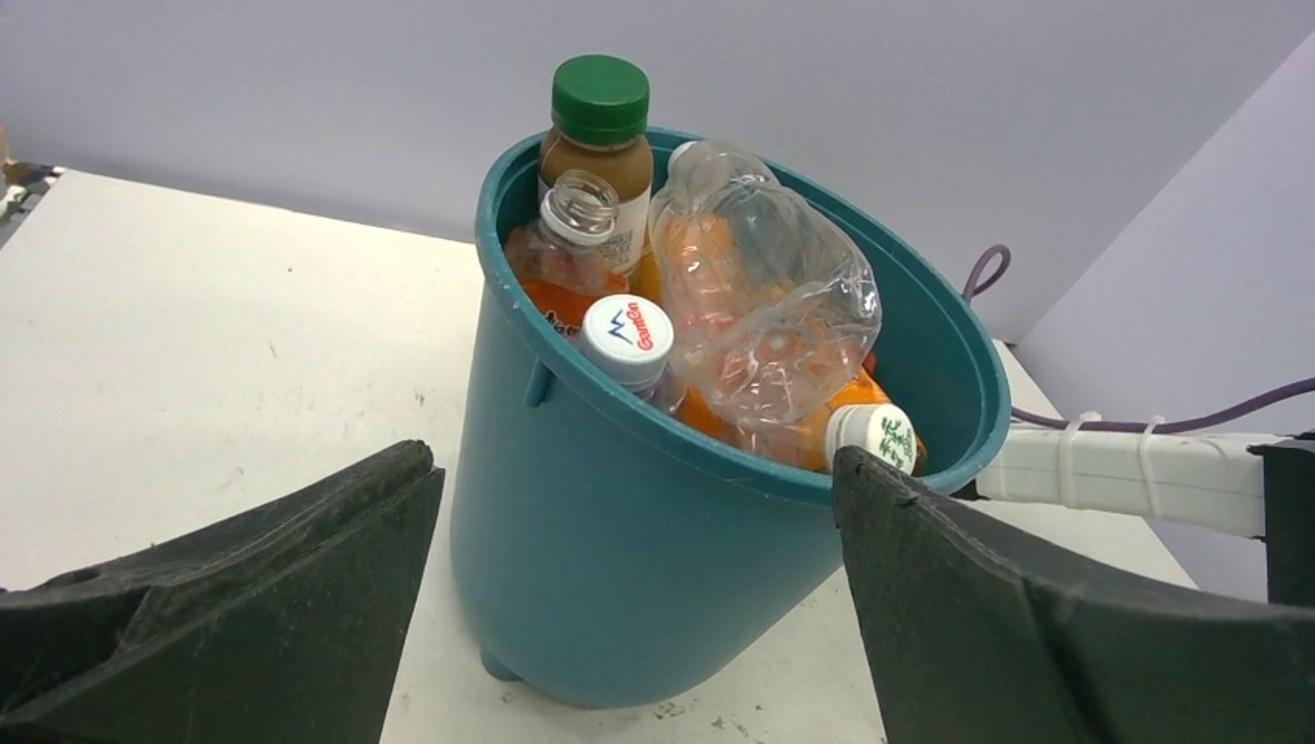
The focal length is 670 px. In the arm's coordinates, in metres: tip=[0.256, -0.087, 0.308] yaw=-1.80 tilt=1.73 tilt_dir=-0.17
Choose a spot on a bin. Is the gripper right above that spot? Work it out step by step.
Bin: at (645, 541)
Going straight down, the gripper lands: below the image
Offset right in the image ≈ 0.036 m
Offset up in the image ≈ 0.045 m
Image right, in the arm's axes = (cos(yaw), sin(yaw)) = (cos(-1.80), sin(-1.80)) = (-0.227, -0.974)
Image up, in the arm's axes = (-sin(yaw), cos(yaw)) = (0.974, -0.227)
Move = offset right × image right + offset up × image up = 0.036 × (-0.227, -0.974) + 0.045 × (0.974, -0.227) = (0.036, -0.045) m
New position = tip + move = (0.256, -0.087) + (0.036, -0.045) = (0.292, -0.132) m
Length of the move = √(0.036² + (-0.045)²) = 0.058 m
Lined up (within 0.02 m)? 0.058 ≥ 0.02, so no
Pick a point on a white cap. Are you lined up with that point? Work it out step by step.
White cap: at (873, 427)
Going straight down, the gripper lands: below the image
Offset right in the image ≈ 0.089 m
Offset up in the image ≈ 0.058 m
Image right, in the arm's axes = (cos(yaw), sin(yaw)) = (cos(-1.80), sin(-1.80)) = (-0.227, -0.974)
Image up, in the arm's axes = (-sin(yaw), cos(yaw)) = (0.974, -0.227)
Move = offset right × image right + offset up × image up = 0.089 × (-0.227, -0.974) + 0.058 × (0.974, -0.227) = (0.036, -0.100) m
New position = tip + move = (0.256, -0.087) + (0.036, -0.100) = (0.292, -0.187) m
Length of the move = √(0.036² + (-0.100)²) = 0.106 m
Lined up (within 0.02 m)? 0.106 ≥ 0.02, so no
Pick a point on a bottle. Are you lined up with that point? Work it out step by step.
Bottle: at (596, 140)
Going straight down, the gripper lands: below the image
Offset right in the image ≈ -0.020 m
Offset up in the image ≈ 0.166 m
Image right, in the arm's axes = (cos(yaw), sin(yaw)) = (cos(-1.80), sin(-1.80)) = (-0.227, -0.974)
Image up, in the arm's axes = (-sin(yaw), cos(yaw)) = (0.974, -0.227)
Move = offset right × image right + offset up × image up = -0.020 × (-0.227, -0.974) + 0.166 × (0.974, -0.227) = (0.166, -0.018) m
New position = tip + move = (0.256, -0.087) + (0.166, -0.018) = (0.422, -0.105) m
Length of the move = √(0.166² + (-0.018)²) = 0.167 m
Lined up (within 0.02 m)? 0.167 ≥ 0.02, so no
